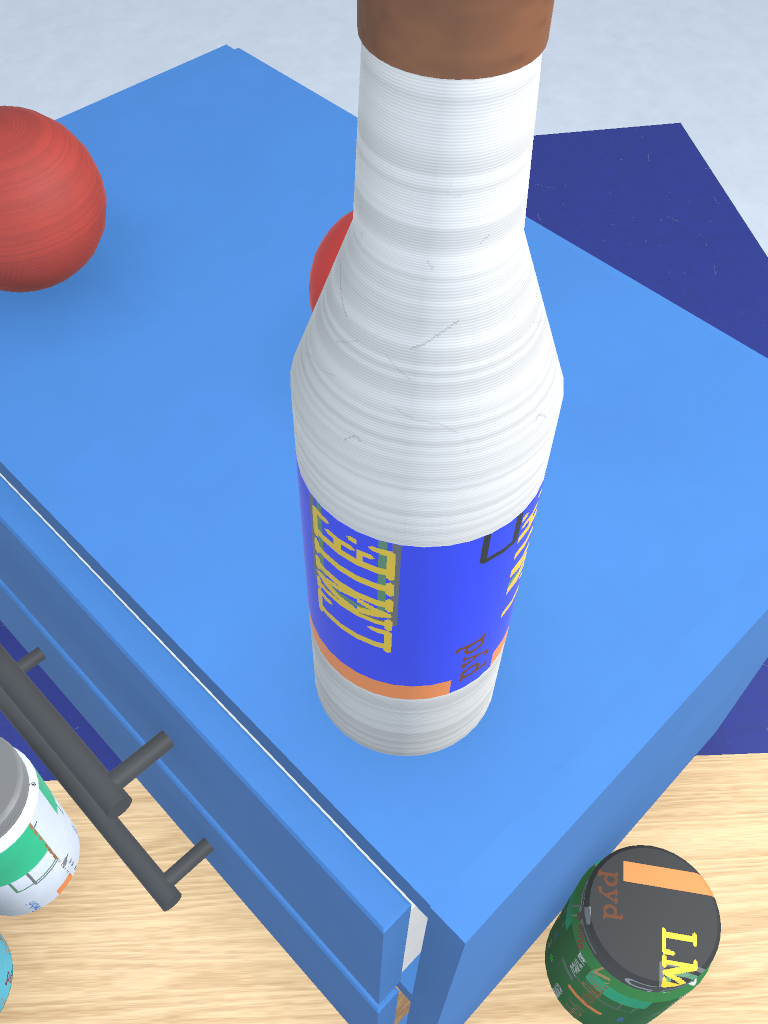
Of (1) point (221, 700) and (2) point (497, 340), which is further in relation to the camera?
(1) point (221, 700)

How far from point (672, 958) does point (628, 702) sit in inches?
6.83

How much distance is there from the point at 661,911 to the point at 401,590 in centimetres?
28.6

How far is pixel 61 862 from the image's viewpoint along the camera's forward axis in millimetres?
515

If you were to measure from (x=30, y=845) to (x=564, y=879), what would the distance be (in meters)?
0.259

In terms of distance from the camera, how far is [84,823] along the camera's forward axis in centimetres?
55.9

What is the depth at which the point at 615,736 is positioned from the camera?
0.310 meters

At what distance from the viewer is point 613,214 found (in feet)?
3.002

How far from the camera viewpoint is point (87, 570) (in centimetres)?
36.3

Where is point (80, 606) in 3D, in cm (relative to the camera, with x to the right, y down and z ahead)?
(-11.1, 3.5, 35.5)

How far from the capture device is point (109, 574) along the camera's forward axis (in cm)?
34.4

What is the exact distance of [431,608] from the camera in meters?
0.234

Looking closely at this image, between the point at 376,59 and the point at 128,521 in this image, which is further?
the point at 128,521

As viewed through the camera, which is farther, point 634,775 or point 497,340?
point 634,775

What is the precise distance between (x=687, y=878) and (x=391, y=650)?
268 millimetres

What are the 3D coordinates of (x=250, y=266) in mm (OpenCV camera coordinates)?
(-62, -113, 446)

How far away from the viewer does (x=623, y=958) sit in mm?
420
